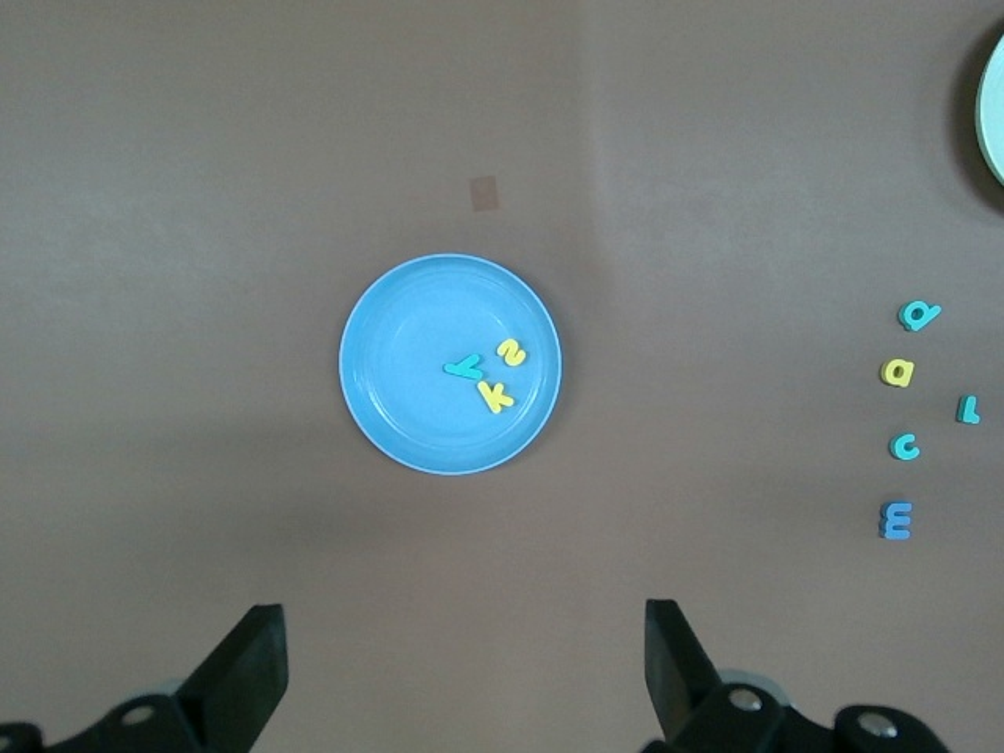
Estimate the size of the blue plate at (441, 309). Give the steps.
True span ≈ 19.8 cm
Edge pixels: (339, 364), (560, 364)
Apparent span = 560 − 339 = 221 px
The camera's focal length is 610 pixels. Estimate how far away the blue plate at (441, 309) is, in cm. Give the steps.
Depth = focal length × true span ÷ apparent span = 610 × 19.8 ÷ 221 = 54.7 cm
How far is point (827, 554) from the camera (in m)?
0.590
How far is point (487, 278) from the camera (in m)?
0.547
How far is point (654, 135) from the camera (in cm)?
54.3
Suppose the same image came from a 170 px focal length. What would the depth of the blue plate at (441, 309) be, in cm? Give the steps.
Depth = focal length × true span ÷ apparent span = 170 × 19.8 ÷ 221 = 15.2 cm
